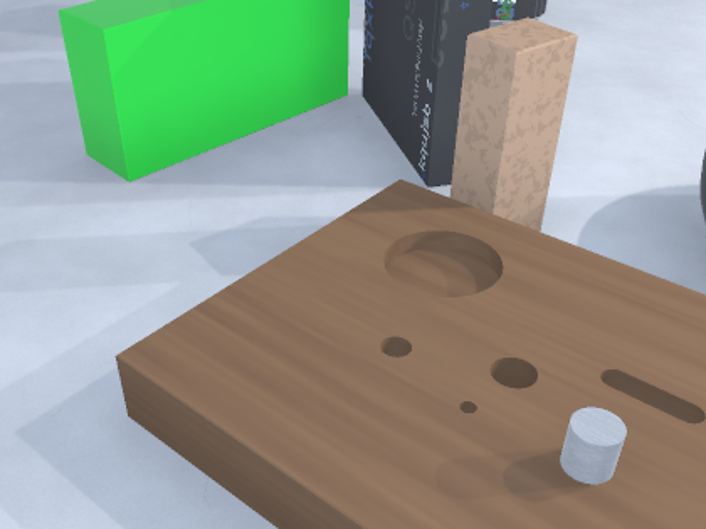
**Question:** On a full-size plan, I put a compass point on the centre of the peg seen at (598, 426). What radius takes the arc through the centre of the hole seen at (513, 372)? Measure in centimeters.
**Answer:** 4

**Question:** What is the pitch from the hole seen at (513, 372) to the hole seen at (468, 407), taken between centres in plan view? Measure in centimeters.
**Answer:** 2

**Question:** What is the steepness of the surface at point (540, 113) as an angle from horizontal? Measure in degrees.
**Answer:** 90

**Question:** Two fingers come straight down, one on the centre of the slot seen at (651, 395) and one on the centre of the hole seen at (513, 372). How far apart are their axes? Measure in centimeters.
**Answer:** 4

